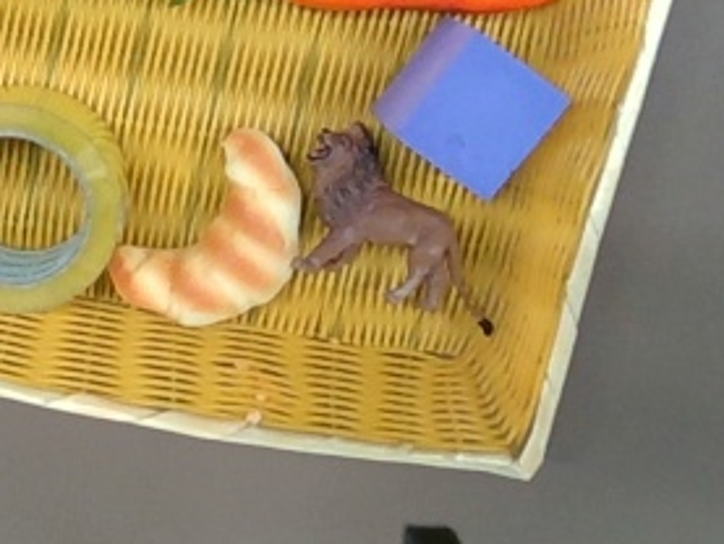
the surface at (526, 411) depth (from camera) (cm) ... 54
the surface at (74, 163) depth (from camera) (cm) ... 48
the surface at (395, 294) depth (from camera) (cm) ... 55
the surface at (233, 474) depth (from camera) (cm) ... 61
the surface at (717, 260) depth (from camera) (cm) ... 59
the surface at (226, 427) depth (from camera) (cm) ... 52
